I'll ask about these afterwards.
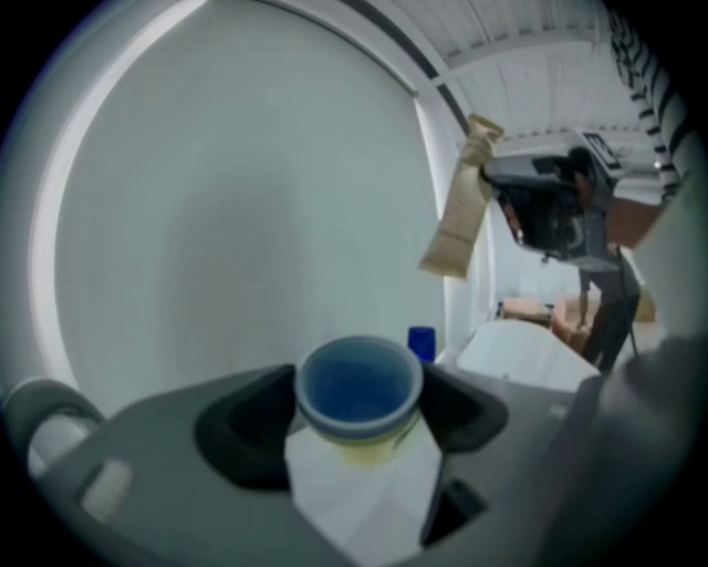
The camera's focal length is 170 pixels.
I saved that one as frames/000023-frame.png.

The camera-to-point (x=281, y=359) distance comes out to 31.1 centimetres.
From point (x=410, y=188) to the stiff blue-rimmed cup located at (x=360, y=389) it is 87.1 centimetres.
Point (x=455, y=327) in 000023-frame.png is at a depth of 112.8 centimetres.
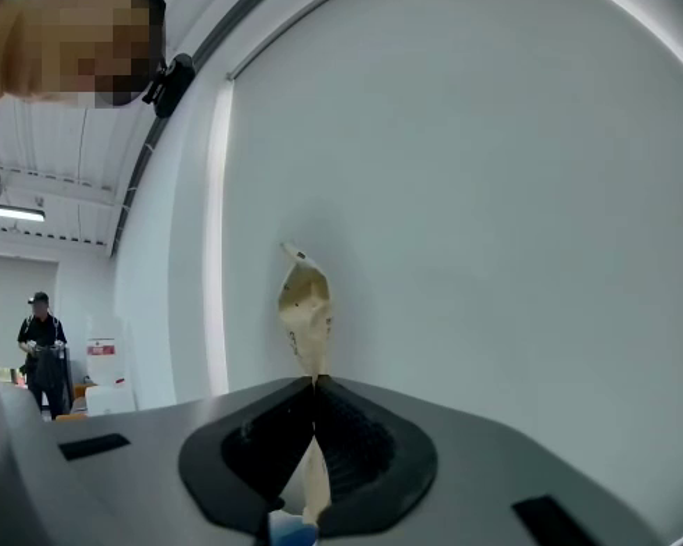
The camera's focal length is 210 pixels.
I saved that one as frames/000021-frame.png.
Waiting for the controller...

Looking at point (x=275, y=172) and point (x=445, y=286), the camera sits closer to point (x=445, y=286).
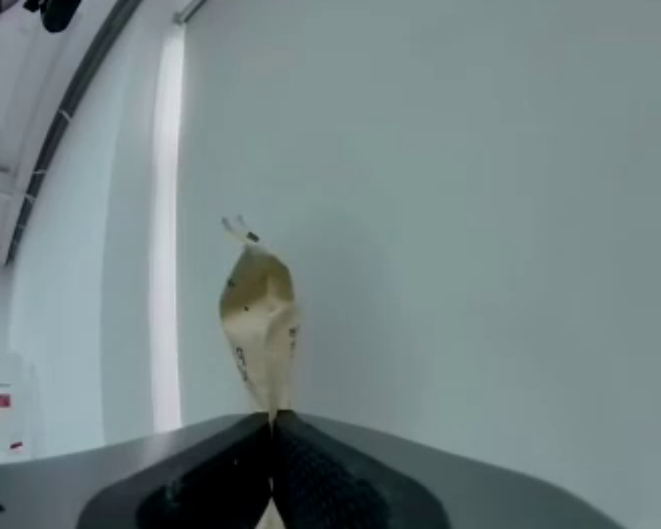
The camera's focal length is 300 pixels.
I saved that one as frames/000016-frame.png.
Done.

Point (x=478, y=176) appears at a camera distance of 34.8 centimetres.
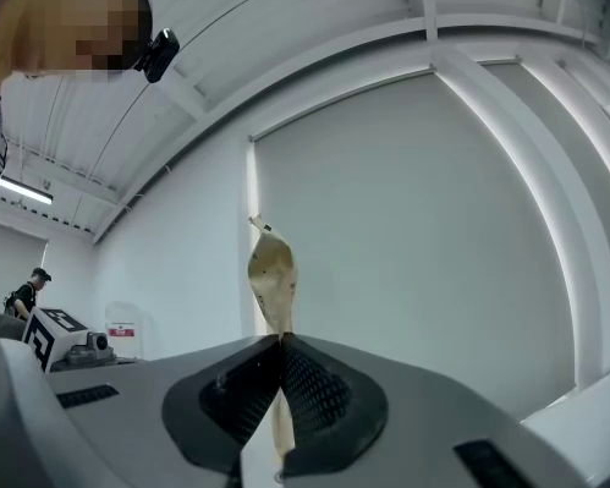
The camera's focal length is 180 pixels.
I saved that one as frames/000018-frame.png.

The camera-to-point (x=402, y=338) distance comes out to 66.5 centimetres.
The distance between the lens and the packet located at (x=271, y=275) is 10.1 centimetres.
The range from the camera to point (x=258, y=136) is 129.4 centimetres.
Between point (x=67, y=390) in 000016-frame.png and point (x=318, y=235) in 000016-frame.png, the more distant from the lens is point (x=67, y=390) in 000016-frame.png.
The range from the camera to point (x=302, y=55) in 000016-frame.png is 53.8 centimetres.
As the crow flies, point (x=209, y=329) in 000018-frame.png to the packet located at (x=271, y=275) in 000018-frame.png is 93.4 centimetres.
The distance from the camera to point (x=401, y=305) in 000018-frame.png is 70.6 centimetres.
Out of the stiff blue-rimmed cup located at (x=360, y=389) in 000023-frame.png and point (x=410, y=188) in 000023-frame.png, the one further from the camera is point (x=410, y=188) in 000023-frame.png.
